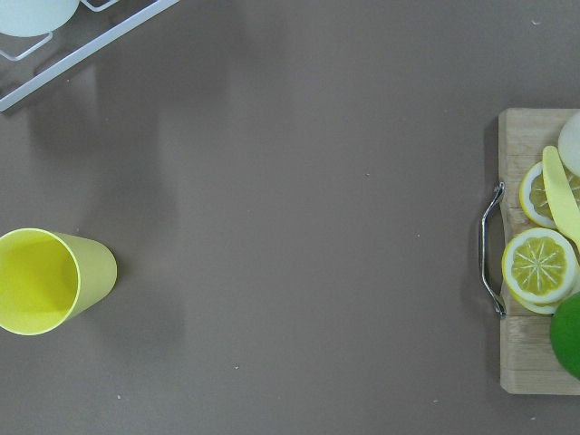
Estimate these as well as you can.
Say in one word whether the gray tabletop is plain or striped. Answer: Plain
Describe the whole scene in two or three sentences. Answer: A yellow cup lies on its side on the left of a plain gray surface. On the right is a wooden board with a metal handle, holding lemon slices, a pale yellow utensil and part of a round green object. A white rack with a white item on it is partly visible at the top left.
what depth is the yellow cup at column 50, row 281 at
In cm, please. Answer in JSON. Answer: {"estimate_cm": 36}
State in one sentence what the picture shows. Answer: The picture shows a gray tabletop seen from above, with a yellow cup on the left, a wooden board of lemon slices on the right and part of a white rack in the top left corner.
